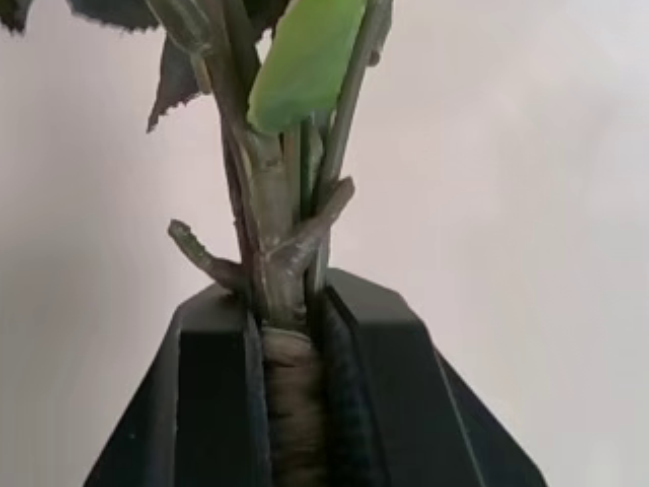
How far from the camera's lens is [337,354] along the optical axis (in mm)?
78

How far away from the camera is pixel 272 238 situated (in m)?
0.084

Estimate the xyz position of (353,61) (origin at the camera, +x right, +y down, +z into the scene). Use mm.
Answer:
(3, -19, 83)

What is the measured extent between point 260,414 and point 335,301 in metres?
0.018

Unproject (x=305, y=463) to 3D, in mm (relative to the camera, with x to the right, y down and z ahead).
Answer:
(-2, 21, 78)

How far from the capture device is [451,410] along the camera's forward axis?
0.234 feet

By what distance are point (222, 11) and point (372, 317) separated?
35 millimetres

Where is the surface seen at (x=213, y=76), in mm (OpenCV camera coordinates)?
(-12, -17, 82)

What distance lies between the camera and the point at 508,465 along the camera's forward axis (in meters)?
0.069

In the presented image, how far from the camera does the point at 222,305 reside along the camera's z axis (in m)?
0.082

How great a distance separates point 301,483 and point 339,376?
1.1 cm

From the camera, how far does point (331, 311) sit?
0.082 metres

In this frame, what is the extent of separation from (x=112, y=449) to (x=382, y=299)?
0.031m

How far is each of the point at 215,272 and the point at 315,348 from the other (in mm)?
15

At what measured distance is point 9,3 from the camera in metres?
0.105

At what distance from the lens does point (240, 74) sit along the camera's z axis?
8.2cm

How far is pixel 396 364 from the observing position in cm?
7.4
